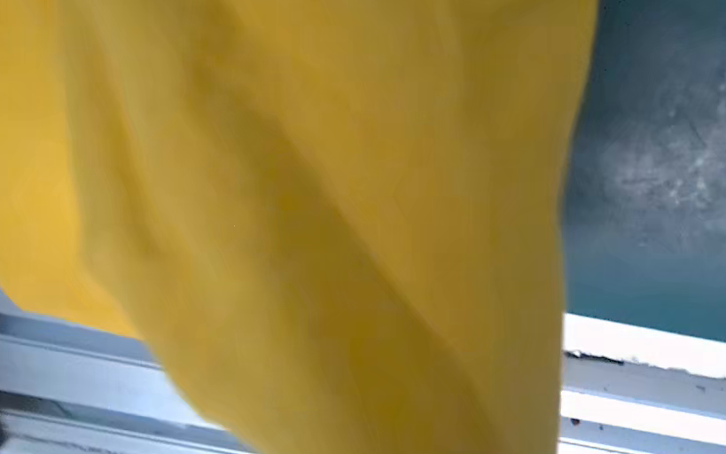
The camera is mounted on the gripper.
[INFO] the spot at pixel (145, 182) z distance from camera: 106mm
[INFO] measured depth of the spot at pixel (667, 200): 123mm
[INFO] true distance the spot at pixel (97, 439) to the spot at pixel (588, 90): 191mm
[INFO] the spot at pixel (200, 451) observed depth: 219mm
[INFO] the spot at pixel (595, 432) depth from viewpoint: 168mm
